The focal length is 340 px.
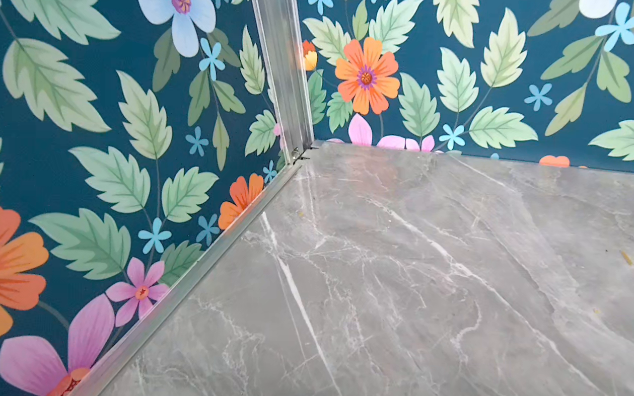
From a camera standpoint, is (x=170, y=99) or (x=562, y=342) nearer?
(x=562, y=342)

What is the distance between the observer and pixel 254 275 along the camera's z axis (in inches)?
11.46

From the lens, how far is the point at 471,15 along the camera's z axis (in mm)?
366

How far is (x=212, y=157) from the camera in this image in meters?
0.385

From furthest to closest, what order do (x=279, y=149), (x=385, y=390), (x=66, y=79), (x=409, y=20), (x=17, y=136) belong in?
(x=279, y=149) > (x=409, y=20) > (x=66, y=79) > (x=17, y=136) > (x=385, y=390)

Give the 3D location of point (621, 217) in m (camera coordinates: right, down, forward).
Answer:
(0.279, 0.016, 0.278)

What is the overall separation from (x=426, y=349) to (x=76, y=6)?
32.3 cm

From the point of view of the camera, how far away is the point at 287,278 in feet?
0.926

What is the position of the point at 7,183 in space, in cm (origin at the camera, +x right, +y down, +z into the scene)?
(-19.3, -0.7, 24.2)

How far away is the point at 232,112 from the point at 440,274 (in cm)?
28.1

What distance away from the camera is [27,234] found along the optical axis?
0.252 metres

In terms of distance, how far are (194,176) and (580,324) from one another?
1.167ft

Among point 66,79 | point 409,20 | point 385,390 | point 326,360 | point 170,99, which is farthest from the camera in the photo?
point 409,20

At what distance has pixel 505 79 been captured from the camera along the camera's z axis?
0.374 m

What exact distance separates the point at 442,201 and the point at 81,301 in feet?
1.061

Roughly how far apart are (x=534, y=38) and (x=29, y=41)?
1.392 ft

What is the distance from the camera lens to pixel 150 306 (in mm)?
331

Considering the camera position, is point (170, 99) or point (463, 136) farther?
point (463, 136)

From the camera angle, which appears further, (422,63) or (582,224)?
(422,63)

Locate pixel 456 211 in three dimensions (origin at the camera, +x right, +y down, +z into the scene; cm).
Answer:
(13.8, 1.3, 31.9)

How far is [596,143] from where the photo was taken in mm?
353

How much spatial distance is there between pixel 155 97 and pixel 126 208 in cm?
9.3

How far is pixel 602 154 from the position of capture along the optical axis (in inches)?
13.92
